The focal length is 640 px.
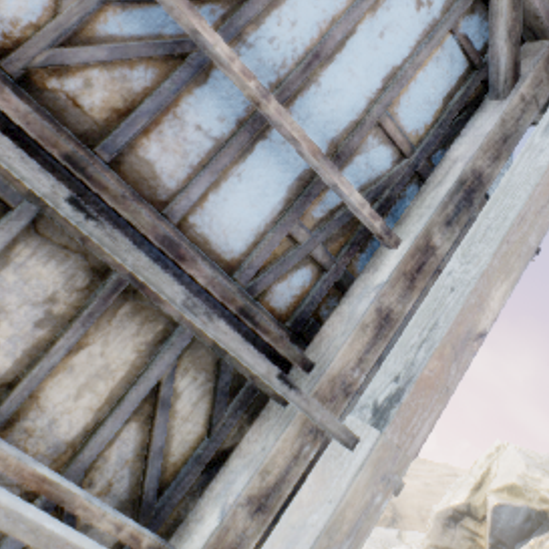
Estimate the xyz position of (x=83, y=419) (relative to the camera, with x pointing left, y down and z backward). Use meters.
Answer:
(0.84, 0.63, -3.37)

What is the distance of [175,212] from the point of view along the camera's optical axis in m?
3.34

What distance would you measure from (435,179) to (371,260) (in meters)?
0.66

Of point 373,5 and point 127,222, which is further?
point 373,5

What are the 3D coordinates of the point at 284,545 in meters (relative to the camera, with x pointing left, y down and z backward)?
(-0.08, 1.12, -3.01)

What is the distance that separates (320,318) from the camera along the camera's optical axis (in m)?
3.93

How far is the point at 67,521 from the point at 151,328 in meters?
0.90

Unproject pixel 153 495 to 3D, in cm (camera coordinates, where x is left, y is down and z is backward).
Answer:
(55, 105, -358)

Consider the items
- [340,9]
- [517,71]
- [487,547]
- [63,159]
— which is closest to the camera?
[63,159]

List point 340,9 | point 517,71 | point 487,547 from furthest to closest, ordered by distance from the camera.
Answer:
point 487,547
point 517,71
point 340,9

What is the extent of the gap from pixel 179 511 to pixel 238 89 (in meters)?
2.20

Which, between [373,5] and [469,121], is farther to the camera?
[469,121]

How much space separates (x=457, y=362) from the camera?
3156 millimetres

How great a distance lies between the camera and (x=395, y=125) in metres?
3.91

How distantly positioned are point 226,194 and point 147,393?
1.04m

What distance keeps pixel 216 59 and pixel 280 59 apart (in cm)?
54

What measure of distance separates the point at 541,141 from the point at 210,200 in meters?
1.88

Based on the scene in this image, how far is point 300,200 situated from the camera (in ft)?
12.0

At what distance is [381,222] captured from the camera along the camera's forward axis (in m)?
3.67

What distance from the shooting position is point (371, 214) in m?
3.63

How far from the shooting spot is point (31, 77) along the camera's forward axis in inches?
116

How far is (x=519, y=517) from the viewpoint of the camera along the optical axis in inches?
1428

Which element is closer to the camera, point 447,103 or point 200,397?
point 200,397
